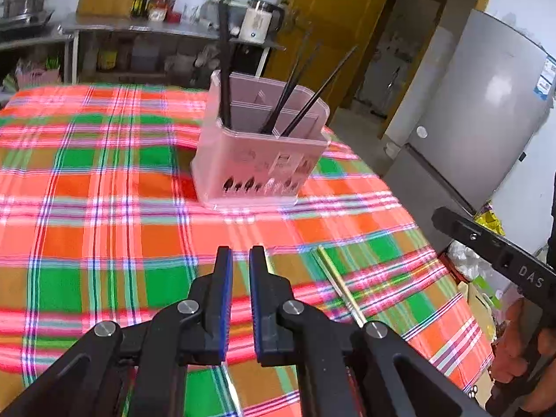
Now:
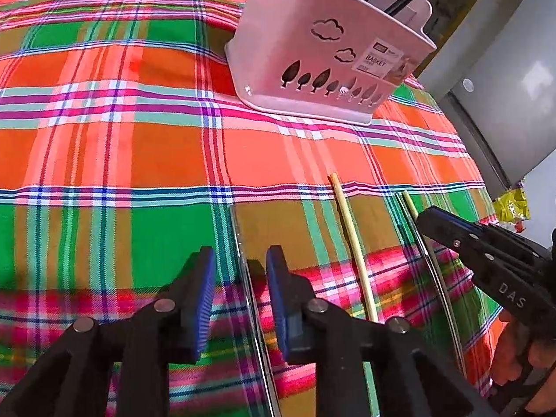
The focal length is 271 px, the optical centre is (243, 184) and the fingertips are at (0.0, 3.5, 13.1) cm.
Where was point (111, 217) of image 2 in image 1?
[134, 275]
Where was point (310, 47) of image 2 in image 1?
[237, 167]
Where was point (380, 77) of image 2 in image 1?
[291, 173]
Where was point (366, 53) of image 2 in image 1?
[275, 163]
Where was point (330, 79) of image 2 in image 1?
[256, 182]
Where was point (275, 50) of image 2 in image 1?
[216, 173]
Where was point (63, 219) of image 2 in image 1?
[108, 276]
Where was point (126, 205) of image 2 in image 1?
[141, 269]
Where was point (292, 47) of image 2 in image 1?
[226, 170]
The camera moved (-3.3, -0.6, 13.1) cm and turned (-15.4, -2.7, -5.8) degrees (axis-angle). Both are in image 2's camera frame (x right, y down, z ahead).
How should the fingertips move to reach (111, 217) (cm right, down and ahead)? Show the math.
Match in image 1: (134, 275)
Lens distortion: too large to triangulate
Depth by eye ≈ 12.3 cm
Right of the camera ≈ -6.6 cm
Down from the camera ≈ 1.6 cm
From the fingertips = (right, down, depth) - fingertips = (-6.6, 1.6, 12.3) - (0.0, 3.5, 13.1) = (-6.6, -1.9, -0.8) cm
Between the fingers? no
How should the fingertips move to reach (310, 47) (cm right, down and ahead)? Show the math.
Match in image 1: (237, 167)
Lens distortion: too large to triangulate
Depth by eye ≈ 16.3 cm
Right of the camera ≈ 4.6 cm
Down from the camera ≈ -9.3 cm
From the fingertips = (right, down, depth) - fingertips = (4.6, -9.3, 16.3) - (0.0, 3.5, 13.1) = (4.6, -12.8, 3.2) cm
Between the fingers? no
